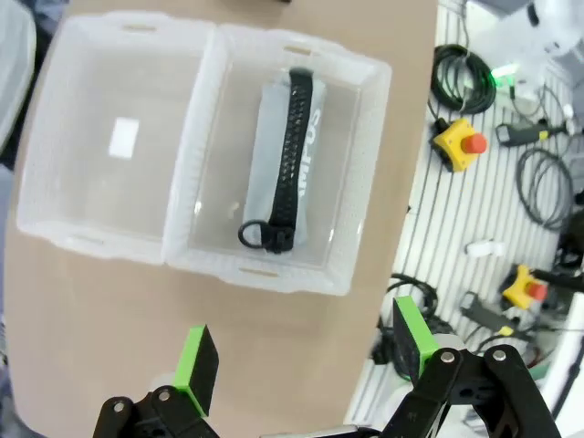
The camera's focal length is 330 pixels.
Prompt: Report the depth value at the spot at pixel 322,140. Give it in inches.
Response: From the lens, the spot at pixel 322,140 is about 17.0 in away.

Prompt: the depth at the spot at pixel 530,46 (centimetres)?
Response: From the lens, the spot at pixel 530,46 is about 43.7 cm away.

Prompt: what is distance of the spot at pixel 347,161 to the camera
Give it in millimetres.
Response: The camera is separated from the spot at pixel 347,161 by 438 mm.

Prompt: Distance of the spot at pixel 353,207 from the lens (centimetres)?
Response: Looking through the camera, the spot at pixel 353,207 is about 39.9 cm away.

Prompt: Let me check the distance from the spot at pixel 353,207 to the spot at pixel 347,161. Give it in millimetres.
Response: Measured in 3D, the distance from the spot at pixel 353,207 to the spot at pixel 347,161 is 76 mm.

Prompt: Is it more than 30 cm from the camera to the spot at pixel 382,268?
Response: yes

